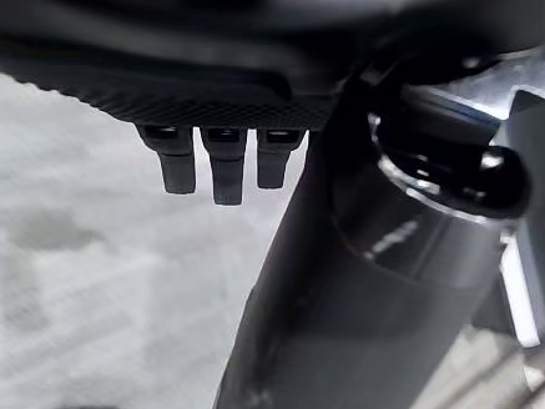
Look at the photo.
In this image, the depth of pixel x=420, y=111 is roughly 5.8 cm.
Measured in 3D, the distance from pixel x=423, y=347 to pixel x=232, y=271 is 61.1 cm.
The camera is separated from pixel x=423, y=347 by 6.1 cm.
The distance separating pixel x=165, y=241 and pixel x=235, y=218 is roughly 12.5 cm.
In this image, the depth of pixel x=165, y=241 is roughly 60.3 cm.
